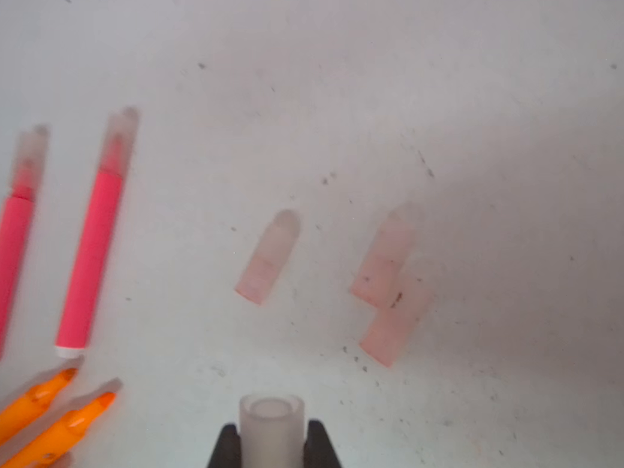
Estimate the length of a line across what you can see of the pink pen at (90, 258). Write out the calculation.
True span ≈ 14.2 cm
Edges: (68, 358), (125, 109)
Apparent span = √((125 - 68)² + (358 - 109)²) = 255 px
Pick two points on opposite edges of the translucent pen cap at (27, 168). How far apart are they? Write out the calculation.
True span ≈ 5.0 cm
Edges: (23, 196), (35, 127)
Apparent span = √((35 - 23)² + (196 - 127)²) = 70 px
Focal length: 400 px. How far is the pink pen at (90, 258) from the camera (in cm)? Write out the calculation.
Distance from the camera = focal length · true span / apparent span = 400 · 14.2 / 255 = 22.3 cm
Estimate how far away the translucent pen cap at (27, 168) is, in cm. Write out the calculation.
Distance from the camera = focal length · true span / apparent span = 400 · 5.0 / 70 = 28.6 cm
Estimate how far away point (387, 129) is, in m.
0.202
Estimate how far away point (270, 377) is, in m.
0.190
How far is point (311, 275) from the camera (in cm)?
19.6
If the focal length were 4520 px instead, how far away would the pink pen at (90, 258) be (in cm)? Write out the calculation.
Distance from the camera = focal length · true span / apparent span = 4520 · 14.2 / 255 = 251.7 cm
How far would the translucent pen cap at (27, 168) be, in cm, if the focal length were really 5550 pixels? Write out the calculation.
Distance from the camera = focal length · true span / apparent span = 5550 · 5.0 / 70 = 396.4 cm
